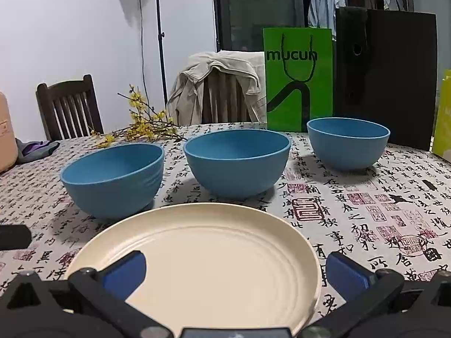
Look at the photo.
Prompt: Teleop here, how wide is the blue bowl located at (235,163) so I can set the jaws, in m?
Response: 0.125 meters wide.

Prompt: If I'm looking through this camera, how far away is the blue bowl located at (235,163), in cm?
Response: Around 32.0 centimeters.

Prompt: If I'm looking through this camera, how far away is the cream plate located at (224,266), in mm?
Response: About 244 millimeters from the camera.

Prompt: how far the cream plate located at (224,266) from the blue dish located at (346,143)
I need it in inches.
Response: 10.7 inches

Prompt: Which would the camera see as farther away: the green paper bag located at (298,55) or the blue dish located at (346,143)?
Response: Farther: the green paper bag

